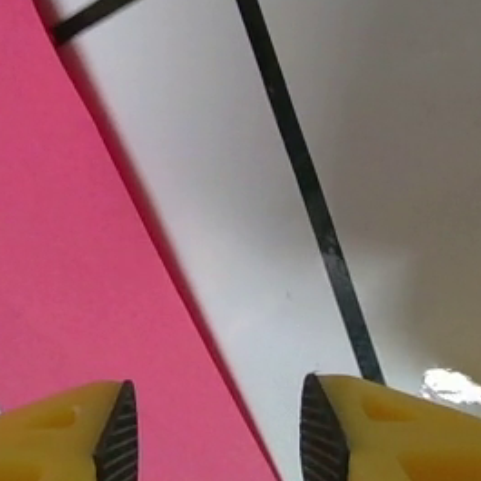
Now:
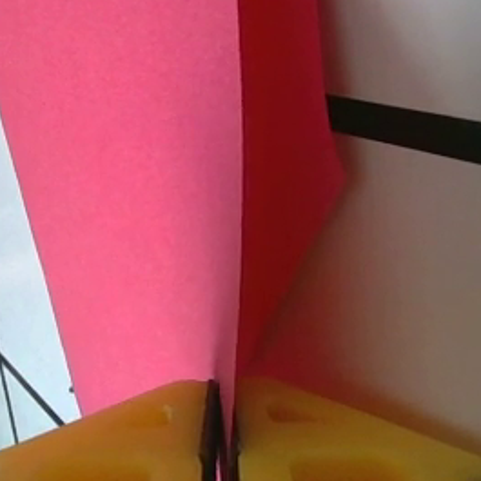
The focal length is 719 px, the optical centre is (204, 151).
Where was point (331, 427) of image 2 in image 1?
on the gripper
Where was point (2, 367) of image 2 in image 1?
out of view
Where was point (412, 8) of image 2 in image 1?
out of view
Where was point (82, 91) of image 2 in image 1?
out of view
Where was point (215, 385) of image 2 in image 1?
on the gripper
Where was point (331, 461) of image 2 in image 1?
on the gripper
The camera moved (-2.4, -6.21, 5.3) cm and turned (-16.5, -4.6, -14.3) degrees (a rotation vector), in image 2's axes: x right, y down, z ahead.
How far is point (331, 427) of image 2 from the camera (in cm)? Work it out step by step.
Same point in image 1: it moves with the camera, so can't triangulate
Estimated depth ≈ 7.4 cm
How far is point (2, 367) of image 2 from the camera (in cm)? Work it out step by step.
Same point in image 1: out of view, so can't triangulate
Estimated depth ≈ 22.3 cm
